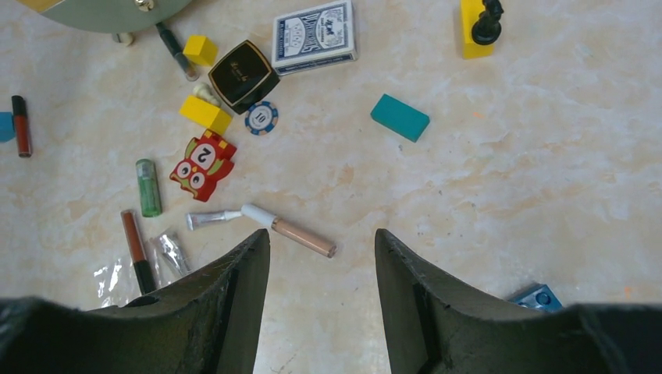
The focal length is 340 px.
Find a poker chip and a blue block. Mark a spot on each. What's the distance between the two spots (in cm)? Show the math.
Poker chip: pixel (261, 121), depth ~ 36.9 cm
Blue block: pixel (398, 117), depth ~ 31.6 cm
Gap in the image plane ~ 14.0 cm
Depth gap = 36.9 - 31.6 = 5.3 cm
Straight-line distance = sqrt(gap in the image plane**2 + depth gap**2) = sqrt(14.0**2 + 5.3**2) = 15.0 cm
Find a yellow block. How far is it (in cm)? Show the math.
Position in the image: (198, 111)
Edge pixels: (184, 102), (227, 126)
Size in pixels = sqrt((227 - 184)**2 + (126 - 102)**2) = 49 px
True size ~ 5.5 cm
Distance = focal length * true size / size in pixels = 340 * 5.5 / 49 = 38.2 cm
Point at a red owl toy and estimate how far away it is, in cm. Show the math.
Position in the image: (205, 167)
Edge pixels: (185, 190), (222, 138)
Size in pixels = sqrt((222 - 185)**2 + (190 - 138)**2) = 64 px
True size ~ 6.8 cm
Distance = focal length * true size / size in pixels = 340 * 6.8 / 64 = 36.1 cm
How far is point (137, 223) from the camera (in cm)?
39.0
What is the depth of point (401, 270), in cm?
9.8
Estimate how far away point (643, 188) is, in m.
0.26
